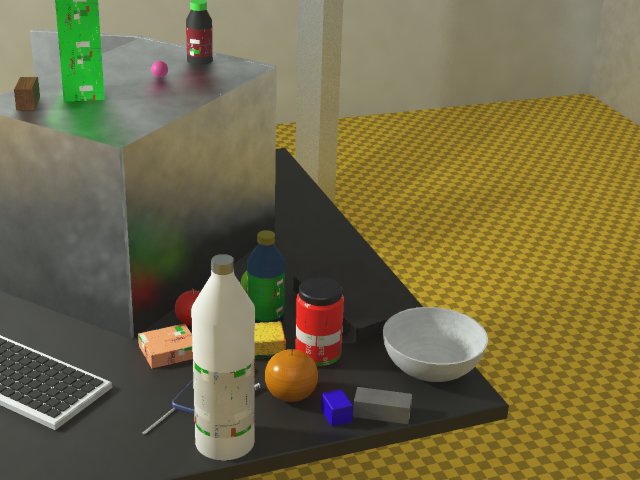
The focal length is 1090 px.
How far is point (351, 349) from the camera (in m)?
1.85
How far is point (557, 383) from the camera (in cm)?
321.4
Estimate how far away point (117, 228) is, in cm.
176.5
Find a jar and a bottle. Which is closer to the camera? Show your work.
Jar: pixel (320, 320), depth: about 175.3 cm
Bottle: pixel (223, 365), depth: about 150.7 cm
Compare the depths: 150.7 < 175.3
Closer: bottle
